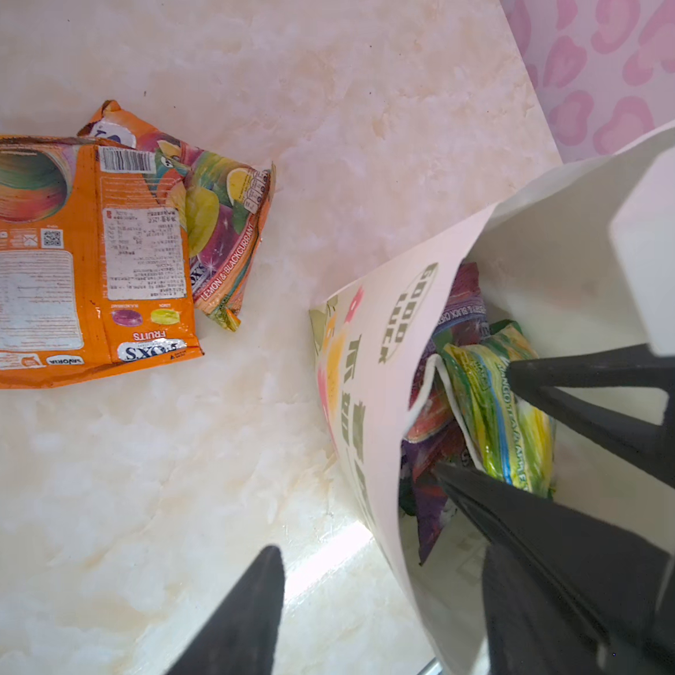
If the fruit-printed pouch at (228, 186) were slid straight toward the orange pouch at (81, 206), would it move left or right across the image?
left
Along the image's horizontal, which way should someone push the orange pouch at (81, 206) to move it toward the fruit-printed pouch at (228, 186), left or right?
right
